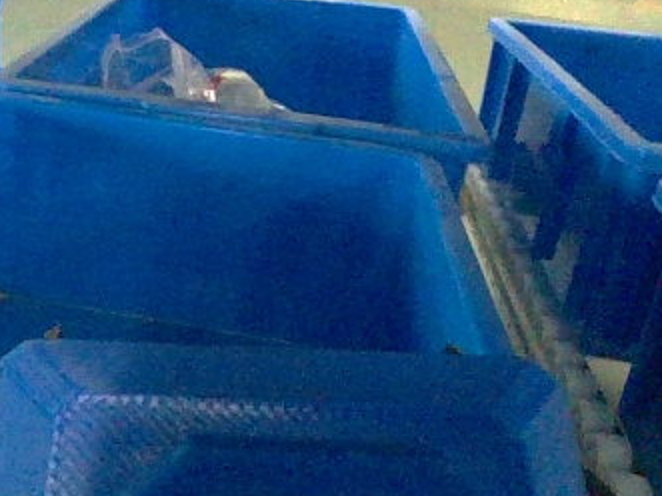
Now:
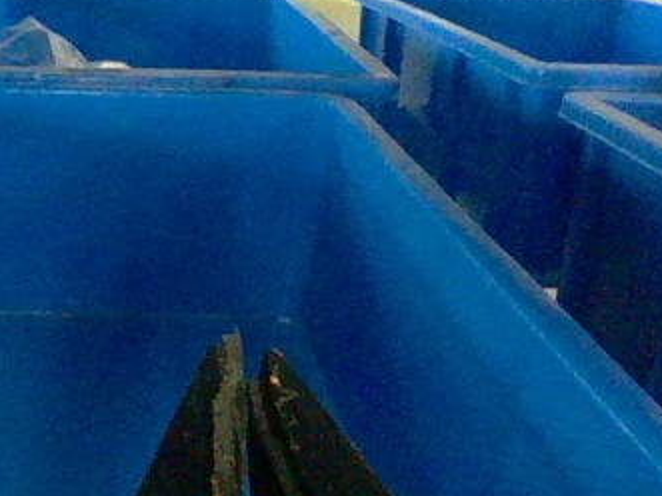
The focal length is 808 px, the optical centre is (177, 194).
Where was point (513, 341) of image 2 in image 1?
hidden
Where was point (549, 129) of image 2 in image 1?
[643, 209]
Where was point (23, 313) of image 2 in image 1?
[111, 312]
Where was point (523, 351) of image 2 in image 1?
hidden
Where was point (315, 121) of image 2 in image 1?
[399, 176]
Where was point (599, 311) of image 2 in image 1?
out of view
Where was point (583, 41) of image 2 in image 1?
out of view
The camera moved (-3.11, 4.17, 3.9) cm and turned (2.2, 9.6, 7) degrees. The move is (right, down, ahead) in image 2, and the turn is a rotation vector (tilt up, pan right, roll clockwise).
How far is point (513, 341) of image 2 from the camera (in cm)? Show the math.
Same point in image 1: hidden, so can't triangulate
Depth: about 25.5 cm
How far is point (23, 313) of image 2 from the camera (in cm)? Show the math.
Same point in image 1: (111, 312)
Lens distortion: small
Without the rotation = (111, 312) rotated by (-2.2, -9.6, -7) degrees = (-12, 363)
Shift in y = 363 - 313 = 50 px
Pixels from centre = 363 - 194 = 169 px
Depth = (focal length * move down - pixels from centre * move ahead) / shift = (808 * 4.17 - 169 * 3.9) / 50 = (3369.36 - 659.1) / 50 = 2710.26 / 50 = 54.2 cm
